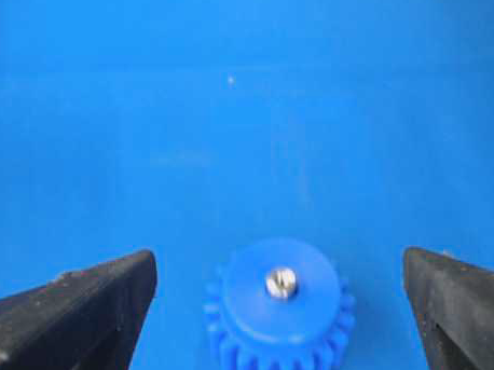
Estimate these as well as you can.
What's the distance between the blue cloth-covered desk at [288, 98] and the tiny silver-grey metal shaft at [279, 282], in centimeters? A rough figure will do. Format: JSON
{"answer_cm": 14}

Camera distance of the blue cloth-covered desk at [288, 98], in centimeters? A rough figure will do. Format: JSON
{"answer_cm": 39}

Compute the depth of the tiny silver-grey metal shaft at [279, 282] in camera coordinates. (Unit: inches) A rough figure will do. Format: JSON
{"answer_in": 11}

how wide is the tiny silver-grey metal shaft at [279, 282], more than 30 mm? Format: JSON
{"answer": false}

